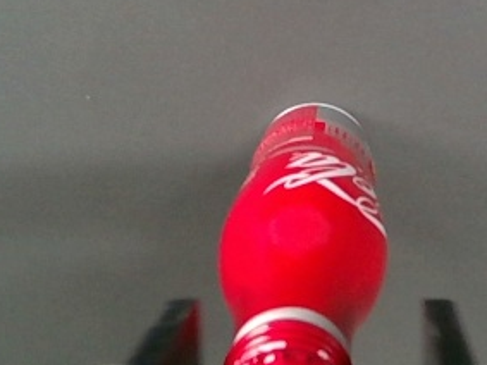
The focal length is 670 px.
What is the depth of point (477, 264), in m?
0.322
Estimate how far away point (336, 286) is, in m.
0.155
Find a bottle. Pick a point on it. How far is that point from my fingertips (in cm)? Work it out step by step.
Where the fingertips would meet: pixel (301, 330), depth ≈ 15.5 cm
Bottle: pixel (303, 240), depth ≈ 16.2 cm
Ahead = object depth - fingertip depth = 16.2 - 15.5 = 0.7 cm
Right of the fingertips ≈ 0.0 cm
Down from the fingertips ≈ -2.0 cm
Total distance = √(ahead² + right² + down²) = √(0.7² + 0.0² + (-2.0)²) = 2.1 cm
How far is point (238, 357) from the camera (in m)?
0.127
